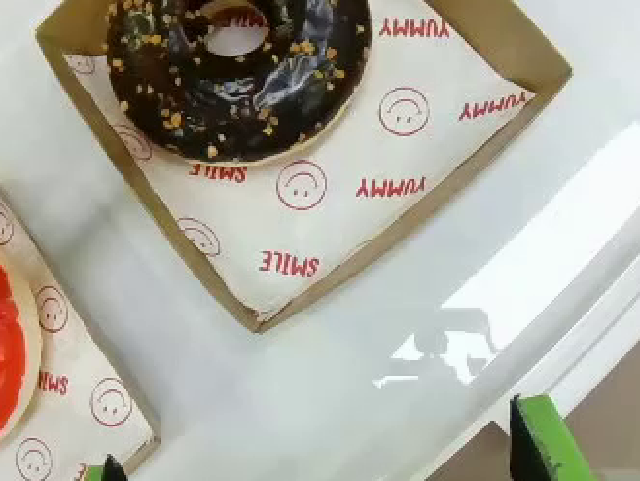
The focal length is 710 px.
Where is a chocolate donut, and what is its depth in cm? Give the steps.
Location: (201, 104)
Edge pixels: (107, 37), (370, 37)
Size in the image = 370 − 107 = 263 px
Physical size ≈ 9.0 cm
Depth = focal length × physical size / size in the image = 710 × 9.0 / 263 = 24.3 cm
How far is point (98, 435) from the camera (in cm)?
24.4
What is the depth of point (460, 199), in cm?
23.6
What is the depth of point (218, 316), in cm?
24.8
